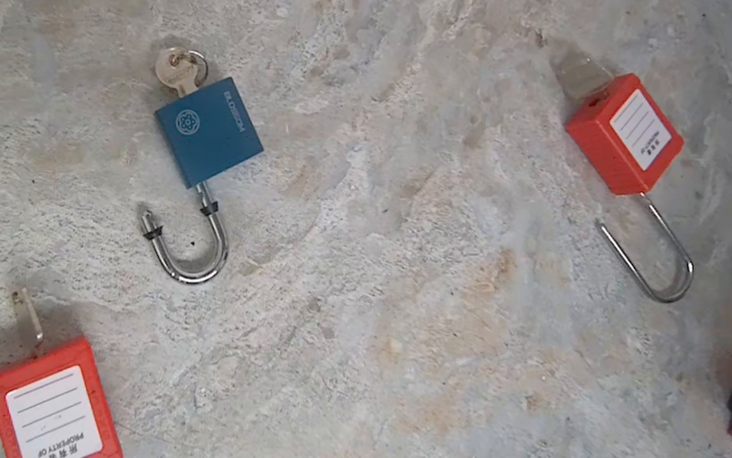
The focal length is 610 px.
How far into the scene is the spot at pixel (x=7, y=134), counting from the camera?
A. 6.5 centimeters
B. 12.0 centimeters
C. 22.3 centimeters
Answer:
C
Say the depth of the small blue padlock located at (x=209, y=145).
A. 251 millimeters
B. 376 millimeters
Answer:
A
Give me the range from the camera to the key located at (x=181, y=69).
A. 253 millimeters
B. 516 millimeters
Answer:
A
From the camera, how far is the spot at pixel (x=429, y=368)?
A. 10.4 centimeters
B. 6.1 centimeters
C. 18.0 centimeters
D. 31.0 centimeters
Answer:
D
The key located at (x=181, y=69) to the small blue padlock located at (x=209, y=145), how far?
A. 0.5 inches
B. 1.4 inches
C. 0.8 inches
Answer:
B
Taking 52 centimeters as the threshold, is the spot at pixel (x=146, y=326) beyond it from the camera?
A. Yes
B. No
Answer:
B
